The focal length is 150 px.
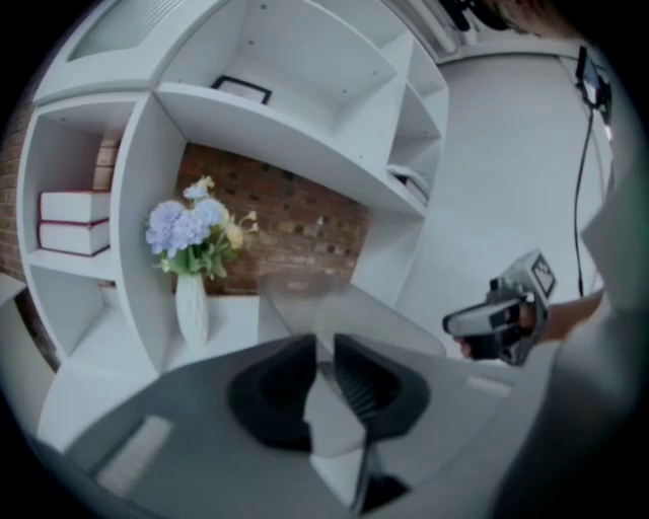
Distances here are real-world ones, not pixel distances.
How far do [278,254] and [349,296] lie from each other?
0.301 metres

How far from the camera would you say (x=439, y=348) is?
0.758ft

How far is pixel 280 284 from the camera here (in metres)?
0.373

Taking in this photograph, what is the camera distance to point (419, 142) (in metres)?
0.447

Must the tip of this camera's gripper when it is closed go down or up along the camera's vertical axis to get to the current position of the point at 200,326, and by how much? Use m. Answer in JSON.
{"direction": "down", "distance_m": 0.102}

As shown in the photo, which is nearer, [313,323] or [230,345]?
[230,345]

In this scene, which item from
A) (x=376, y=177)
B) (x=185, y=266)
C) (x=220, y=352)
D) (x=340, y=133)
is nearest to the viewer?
(x=185, y=266)

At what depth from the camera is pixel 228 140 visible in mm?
240

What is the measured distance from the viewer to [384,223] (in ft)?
1.945

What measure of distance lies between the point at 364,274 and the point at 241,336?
52.4 cm

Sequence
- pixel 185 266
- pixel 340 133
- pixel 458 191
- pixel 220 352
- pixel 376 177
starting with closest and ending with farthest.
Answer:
pixel 185 266, pixel 376 177, pixel 220 352, pixel 340 133, pixel 458 191

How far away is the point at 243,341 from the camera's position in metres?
0.382

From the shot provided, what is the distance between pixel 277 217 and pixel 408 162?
54.0cm

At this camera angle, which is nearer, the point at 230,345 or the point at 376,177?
the point at 376,177

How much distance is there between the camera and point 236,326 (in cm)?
42.1

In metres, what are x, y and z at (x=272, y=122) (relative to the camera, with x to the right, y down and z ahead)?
(-0.076, -0.197, 0.166)

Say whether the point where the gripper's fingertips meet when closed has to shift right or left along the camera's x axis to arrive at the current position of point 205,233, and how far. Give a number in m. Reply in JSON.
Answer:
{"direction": "left", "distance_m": 0.181}

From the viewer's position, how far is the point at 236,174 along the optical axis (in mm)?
387

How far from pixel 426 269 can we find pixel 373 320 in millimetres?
423

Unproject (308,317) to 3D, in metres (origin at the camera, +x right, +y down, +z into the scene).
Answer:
(-0.055, 0.186, 0.474)

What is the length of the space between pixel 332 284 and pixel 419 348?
0.287 metres

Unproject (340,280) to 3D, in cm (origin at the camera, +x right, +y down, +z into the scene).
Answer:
(4.4, 6.0, 45.5)

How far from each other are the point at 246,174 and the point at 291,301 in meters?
0.407

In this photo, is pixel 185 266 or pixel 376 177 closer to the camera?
pixel 185 266

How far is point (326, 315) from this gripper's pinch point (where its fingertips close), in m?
0.395

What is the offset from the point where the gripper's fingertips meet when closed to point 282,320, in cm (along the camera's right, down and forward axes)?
(-6.9, 3.1, 9.1)

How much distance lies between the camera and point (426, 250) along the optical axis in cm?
61.6
